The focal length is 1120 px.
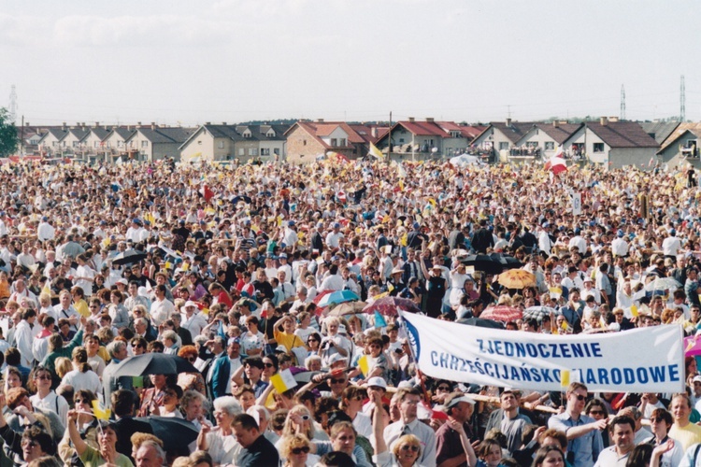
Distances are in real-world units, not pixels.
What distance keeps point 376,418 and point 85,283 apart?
30.0ft

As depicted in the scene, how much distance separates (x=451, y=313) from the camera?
14.3m

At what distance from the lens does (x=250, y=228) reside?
21422 millimetres

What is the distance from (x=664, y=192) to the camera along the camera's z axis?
117 feet

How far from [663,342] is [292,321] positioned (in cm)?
449

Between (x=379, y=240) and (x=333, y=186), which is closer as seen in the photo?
(x=379, y=240)

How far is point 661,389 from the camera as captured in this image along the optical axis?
292 inches

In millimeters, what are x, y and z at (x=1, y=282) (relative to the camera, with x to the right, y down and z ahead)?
(-4546, 639, 14570)

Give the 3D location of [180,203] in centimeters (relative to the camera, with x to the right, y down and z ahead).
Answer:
(-445, -80, 2934)

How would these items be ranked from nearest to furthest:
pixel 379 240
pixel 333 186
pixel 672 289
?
1. pixel 672 289
2. pixel 379 240
3. pixel 333 186

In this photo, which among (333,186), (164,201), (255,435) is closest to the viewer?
(255,435)

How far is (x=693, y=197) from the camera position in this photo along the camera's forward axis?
33094 mm

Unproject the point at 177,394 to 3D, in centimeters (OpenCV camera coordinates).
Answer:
(-128, 119, 827)

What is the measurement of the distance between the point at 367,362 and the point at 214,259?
717 centimetres

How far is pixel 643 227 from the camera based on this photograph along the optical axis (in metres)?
24.3

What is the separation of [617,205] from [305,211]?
31.3 feet

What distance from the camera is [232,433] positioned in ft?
22.4

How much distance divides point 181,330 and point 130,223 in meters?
11.1

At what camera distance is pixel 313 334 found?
10695 mm

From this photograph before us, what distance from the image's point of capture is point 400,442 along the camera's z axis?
652 cm

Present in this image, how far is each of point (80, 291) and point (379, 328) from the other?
135 inches

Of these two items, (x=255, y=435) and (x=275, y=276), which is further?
(x=275, y=276)

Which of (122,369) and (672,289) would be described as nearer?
(122,369)
